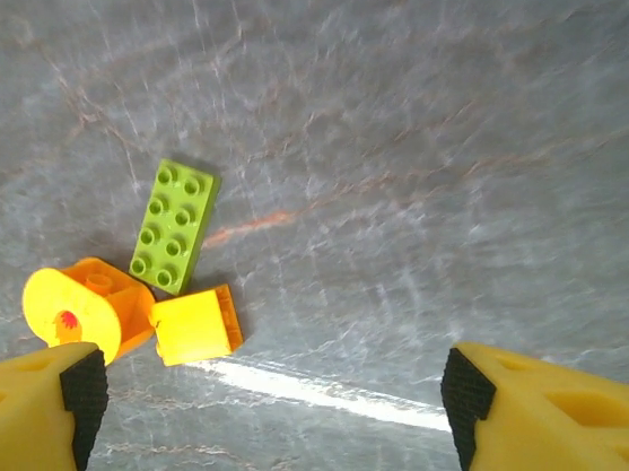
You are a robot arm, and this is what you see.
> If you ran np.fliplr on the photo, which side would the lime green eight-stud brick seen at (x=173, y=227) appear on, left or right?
right
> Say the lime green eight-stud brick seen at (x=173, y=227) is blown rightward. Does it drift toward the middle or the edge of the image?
the middle
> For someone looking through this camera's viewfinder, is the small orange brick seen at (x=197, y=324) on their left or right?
left
